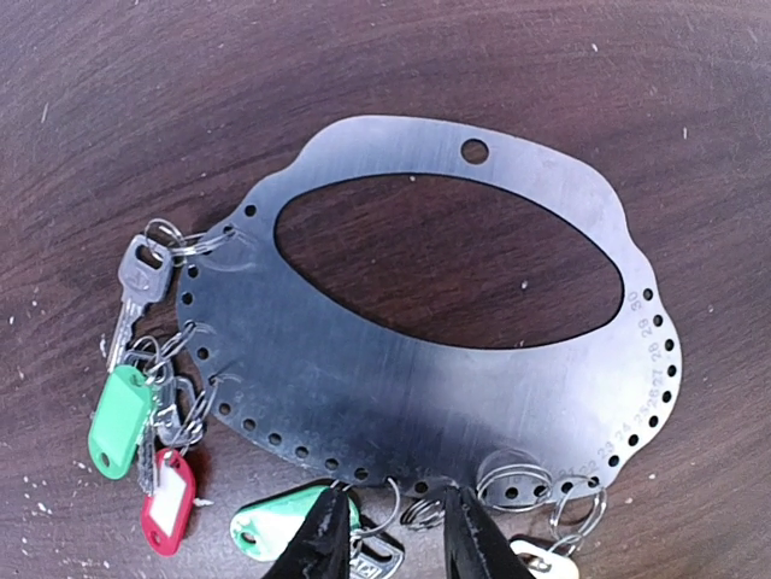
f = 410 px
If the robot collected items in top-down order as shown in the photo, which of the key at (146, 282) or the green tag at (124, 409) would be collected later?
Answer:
The green tag
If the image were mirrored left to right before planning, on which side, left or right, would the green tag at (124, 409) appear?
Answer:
Right
